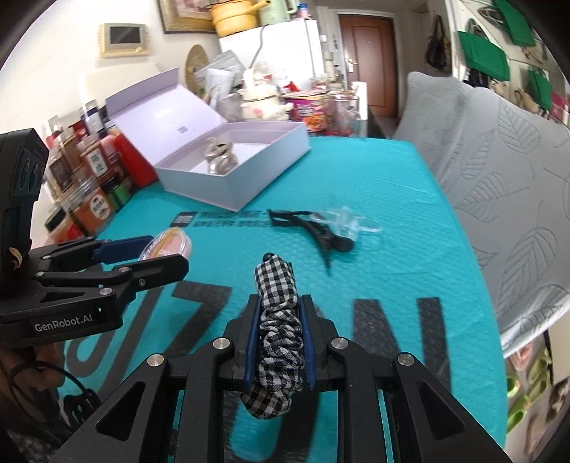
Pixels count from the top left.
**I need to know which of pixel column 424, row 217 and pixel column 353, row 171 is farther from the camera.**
Pixel column 353, row 171

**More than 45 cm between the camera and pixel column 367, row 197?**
No

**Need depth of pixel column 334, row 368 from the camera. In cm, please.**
6.6 cm

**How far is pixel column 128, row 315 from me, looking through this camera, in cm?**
19.8 cm

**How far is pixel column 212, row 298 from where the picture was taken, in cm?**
20.2 cm

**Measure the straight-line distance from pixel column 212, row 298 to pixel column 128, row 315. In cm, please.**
11.3 cm

